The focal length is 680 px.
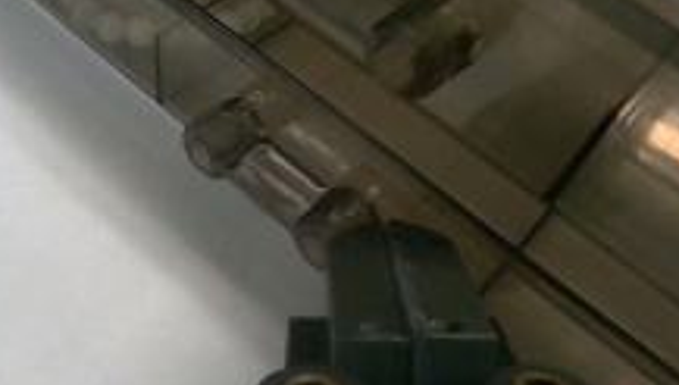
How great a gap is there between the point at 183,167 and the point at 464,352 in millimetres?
79

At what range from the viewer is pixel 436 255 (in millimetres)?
89

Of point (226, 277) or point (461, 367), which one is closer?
point (461, 367)

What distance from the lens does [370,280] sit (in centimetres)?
8.4

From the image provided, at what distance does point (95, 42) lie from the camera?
14.3 cm

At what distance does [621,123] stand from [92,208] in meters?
0.090

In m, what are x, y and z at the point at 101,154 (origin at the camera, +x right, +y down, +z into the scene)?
(-0.046, -0.007, 0.131)

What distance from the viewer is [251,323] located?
116 millimetres

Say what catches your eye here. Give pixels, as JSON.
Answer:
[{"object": "clear hinge-like cylinder", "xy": [270, 173]}]

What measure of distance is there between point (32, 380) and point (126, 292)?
20mm

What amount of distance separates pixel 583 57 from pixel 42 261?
91 millimetres

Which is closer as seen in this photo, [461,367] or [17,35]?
[461,367]

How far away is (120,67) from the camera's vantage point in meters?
0.141

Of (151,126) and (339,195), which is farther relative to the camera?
(151,126)

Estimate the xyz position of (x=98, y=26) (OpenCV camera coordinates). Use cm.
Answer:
(-4.7, -3.2, 13.3)

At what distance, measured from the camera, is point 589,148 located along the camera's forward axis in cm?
8.5

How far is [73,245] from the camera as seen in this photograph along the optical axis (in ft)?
0.389

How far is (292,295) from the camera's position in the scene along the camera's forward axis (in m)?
0.121
